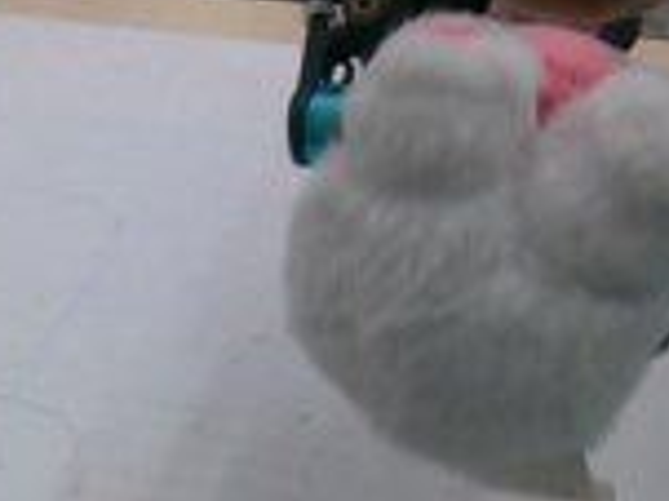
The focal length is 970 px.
viewer distance to the spot at pixel (81,348)	13.7 inches
viewer distance to the spot at pixel (516,317)	4.5 inches
the spot at pixel (338,254) camera distance	4.6 inches
depth at the spot at pixel (37,312)	14.3 inches
the spot at pixel (201,19) camera range	25.9 inches
d(the spot at pixel (201,19), the spot at pixel (374,277))	22.6 inches
direct distance the spot at pixel (81,348)–the spot at pixel (516,317)	10.4 inches
